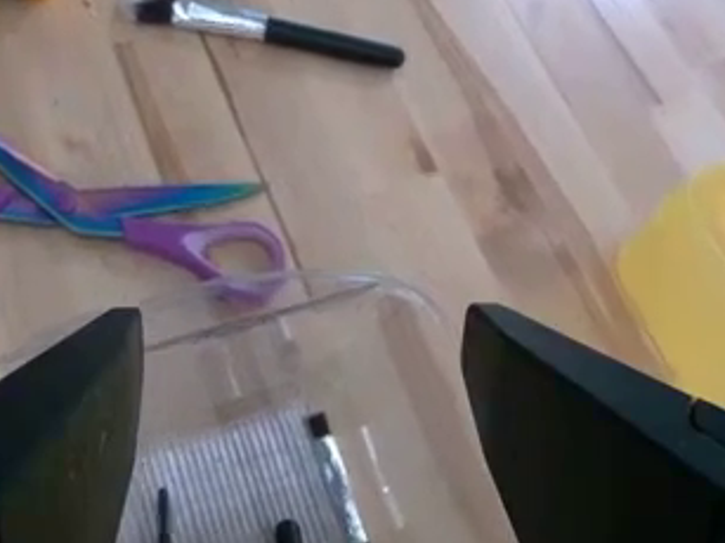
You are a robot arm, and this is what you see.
point (405, 492) distance to camera - 32.2 cm.
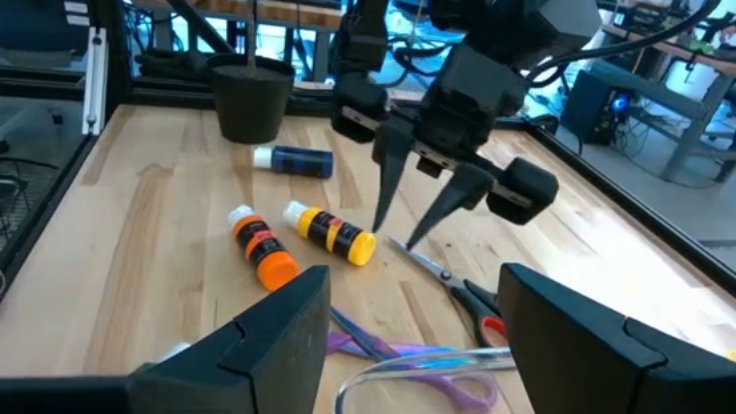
point (485, 405) distance to camera - 31.7 cm.
